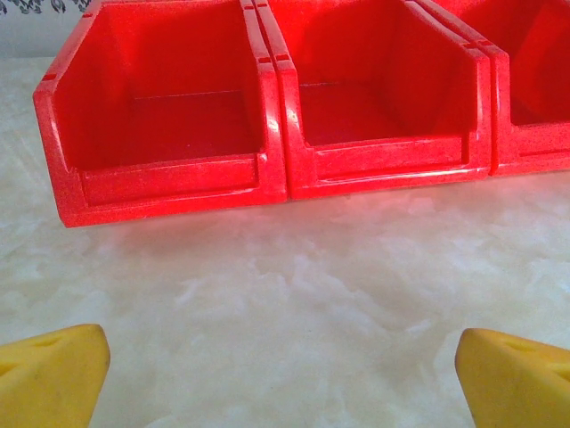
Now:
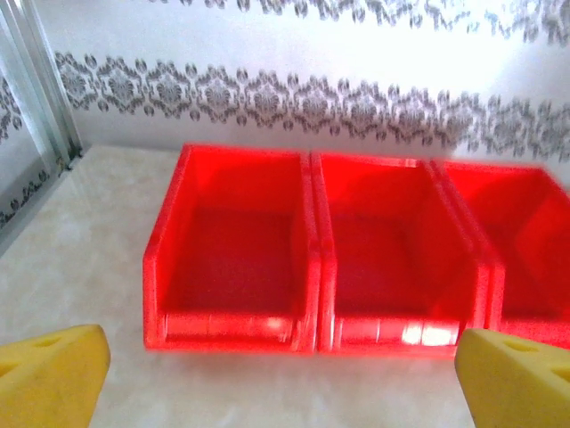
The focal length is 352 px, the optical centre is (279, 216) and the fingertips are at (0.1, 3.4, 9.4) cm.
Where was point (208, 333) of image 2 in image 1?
[145, 191]
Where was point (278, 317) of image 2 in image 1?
[233, 160]
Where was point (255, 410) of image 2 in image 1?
[223, 282]
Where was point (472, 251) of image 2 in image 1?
[465, 44]
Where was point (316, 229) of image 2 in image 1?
[267, 50]
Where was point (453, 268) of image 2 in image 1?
[444, 83]
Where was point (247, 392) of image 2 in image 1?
[210, 265]
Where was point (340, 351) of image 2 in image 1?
[319, 189]
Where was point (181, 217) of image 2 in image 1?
[97, 79]
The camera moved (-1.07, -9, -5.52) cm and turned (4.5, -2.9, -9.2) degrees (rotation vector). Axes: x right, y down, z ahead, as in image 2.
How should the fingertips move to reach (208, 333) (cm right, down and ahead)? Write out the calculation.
Same point in image 1: (145, 191)
Lens distortion: small
Without the rotation = (145, 191) rotated by (-4.5, 2.9, 9.2) degrees = (169, 200)
Disparity in y = 200 − 333 = -133 px
Pixels from centre = 200 − 216 = -16 px
Depth = (focal length × move down − pixels from centre × move ahead) ÷ disparity = (352 × (-9) − (-16) × (-5.52)) ÷ (-133) = (-3168 − 88.32) ÷ (-133) = -3256.32 ÷ (-133) = 24.5 cm
Right of the camera = (x − centre x) × depth ÷ focal length = (208 − 279) × 24.5 ÷ 352 = -4.9 cm
Down from the camera = (y − centre y) × depth ÷ focal length = (333 − 216) × 24.5 ÷ 352 = 8.1 cm
Offset = (right, down, depth) − fingertips = (-4.9, 8.1, 24.5) − (0.1, 3.4, 9.4) = (-5.0, 4.7, 15.1) cm
Between the fingers? no
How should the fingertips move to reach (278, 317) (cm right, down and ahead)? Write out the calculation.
Same point in image 1: (233, 160)
Lens distortion: small
Without the rotation = (233, 160) rotated by (-4.5, 2.9, 9.2) degrees = (259, 183)
Disparity in y = 183 − 317 = -134 px
Pixels from centre = 183 − 216 = -33 px
Depth = (focal length × move down − pixels from centre × move ahead) ÷ disparity = (352 × (-9) − (-33) × (-5.52)) ÷ (-134) = (-3168 − 182.16) ÷ (-134) = -3350.16 ÷ (-134) = 25.0 cm
Right of the camera = (x − centre x) × depth ÷ focal length = (278 − 279) × 25.0 ÷ 352 = -0.1 cm
Down from the camera = (y − centre y) × depth ÷ focal length = (317 − 216) × 25.0 ÷ 352 = 7.2 cm
Offset = (right, down, depth) − fingertips = (-0.1, 7.2, 25.0) − (0.1, 3.4, 9.4) = (-0.2, 3.8, 15.6) cm
Between the fingers? no
